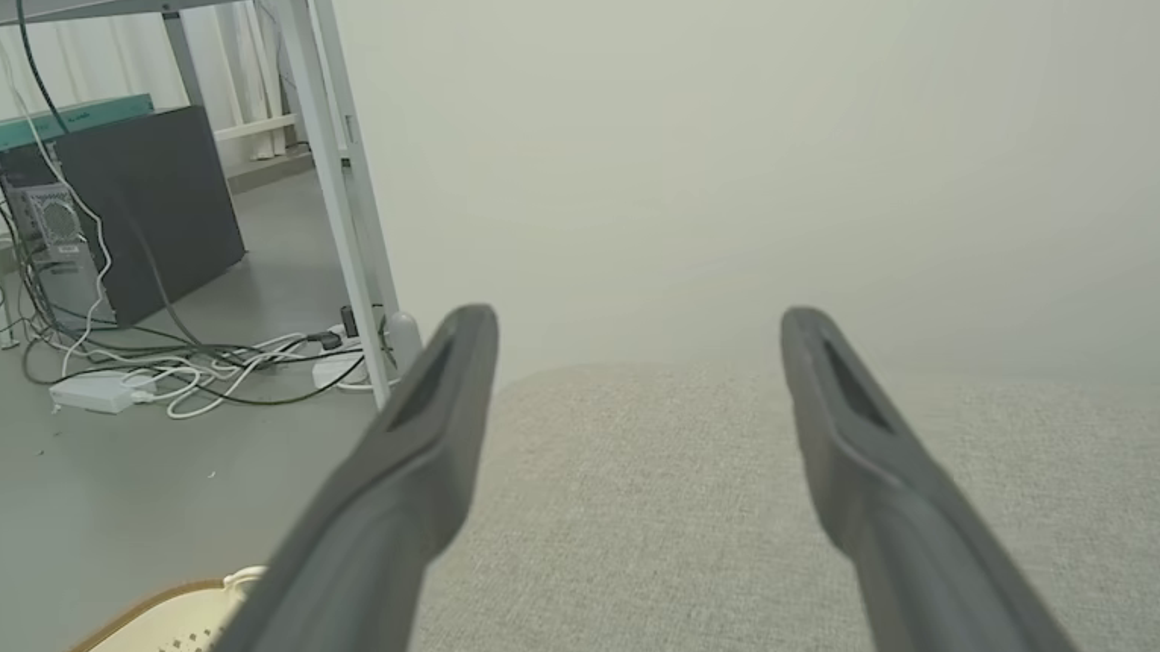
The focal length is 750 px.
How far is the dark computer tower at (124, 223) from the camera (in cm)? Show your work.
True span ≈ 45.1 cm
Endpoints: (96, 126), (150, 312)
Span in the image = √((150 - 96)² + (312 - 126)²) = 194 px
Distance = focal length × true span / span in the image = 750 × 45.1 / 194 = 174.4 cm
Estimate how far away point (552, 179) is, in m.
0.85
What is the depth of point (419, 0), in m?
0.83
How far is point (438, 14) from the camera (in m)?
0.83
